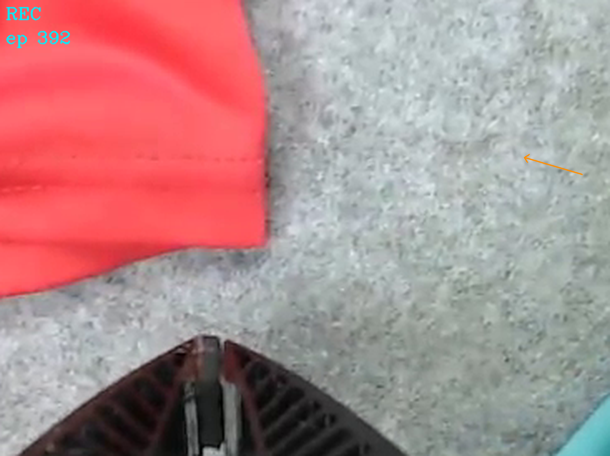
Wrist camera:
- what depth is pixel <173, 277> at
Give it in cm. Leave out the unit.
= 14.6
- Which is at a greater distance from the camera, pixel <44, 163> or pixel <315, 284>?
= pixel <315, 284>
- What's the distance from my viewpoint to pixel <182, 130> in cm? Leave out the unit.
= 12.9
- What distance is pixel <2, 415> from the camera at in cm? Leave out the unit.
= 14.3
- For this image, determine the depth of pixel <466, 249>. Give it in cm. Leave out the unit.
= 15.0
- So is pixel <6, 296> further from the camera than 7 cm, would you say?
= Yes
